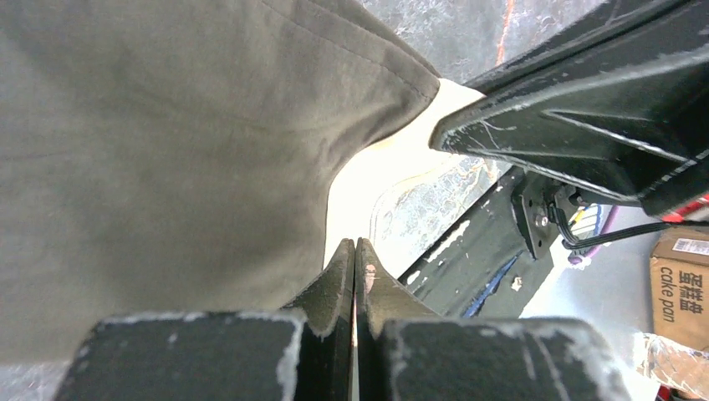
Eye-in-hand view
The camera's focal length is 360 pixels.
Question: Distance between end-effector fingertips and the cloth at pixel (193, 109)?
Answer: I'd put it at 8.1 centimeters.

